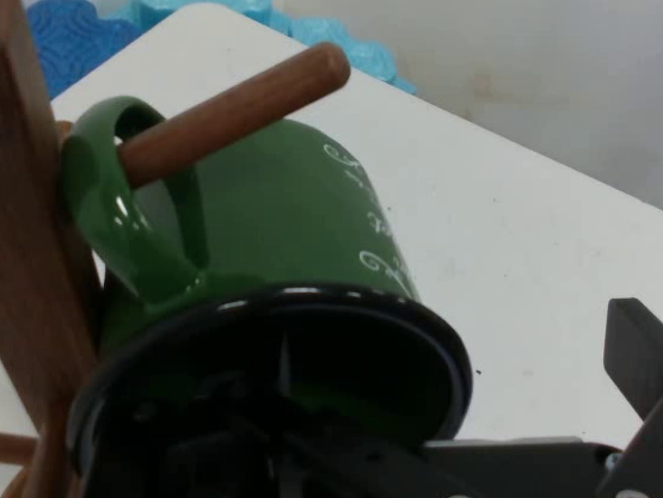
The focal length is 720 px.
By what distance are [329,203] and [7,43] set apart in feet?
0.27

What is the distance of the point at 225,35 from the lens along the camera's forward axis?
607 millimetres

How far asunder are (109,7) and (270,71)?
652 mm

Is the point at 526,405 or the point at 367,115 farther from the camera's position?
the point at 367,115

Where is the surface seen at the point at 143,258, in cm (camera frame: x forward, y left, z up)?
(13.8, 3.6, -0.2)

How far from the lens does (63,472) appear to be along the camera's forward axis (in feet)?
0.55

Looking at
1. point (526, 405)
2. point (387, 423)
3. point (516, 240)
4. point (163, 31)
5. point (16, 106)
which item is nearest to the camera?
point (16, 106)

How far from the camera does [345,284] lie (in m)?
0.14

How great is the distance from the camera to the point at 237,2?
0.71 m

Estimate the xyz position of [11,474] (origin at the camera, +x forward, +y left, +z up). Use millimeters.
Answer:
(370, 163, -115)

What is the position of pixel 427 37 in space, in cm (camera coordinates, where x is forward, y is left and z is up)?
(100.0, -13.2, 29.2)

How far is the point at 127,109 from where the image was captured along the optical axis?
6.10 inches

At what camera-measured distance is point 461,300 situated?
1.559ft

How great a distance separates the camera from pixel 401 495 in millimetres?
100

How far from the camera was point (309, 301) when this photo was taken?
13.9cm

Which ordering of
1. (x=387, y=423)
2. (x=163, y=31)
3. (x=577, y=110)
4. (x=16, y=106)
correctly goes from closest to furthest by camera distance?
(x=16, y=106) → (x=387, y=423) → (x=163, y=31) → (x=577, y=110)

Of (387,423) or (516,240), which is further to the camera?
(516,240)

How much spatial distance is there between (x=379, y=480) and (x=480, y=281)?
39.5 centimetres

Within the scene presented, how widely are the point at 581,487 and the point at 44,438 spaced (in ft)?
0.42

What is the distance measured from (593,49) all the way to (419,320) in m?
0.85

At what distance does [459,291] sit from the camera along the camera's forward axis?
479 millimetres

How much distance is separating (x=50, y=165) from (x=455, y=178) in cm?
43.7

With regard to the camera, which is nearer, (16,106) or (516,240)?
(16,106)
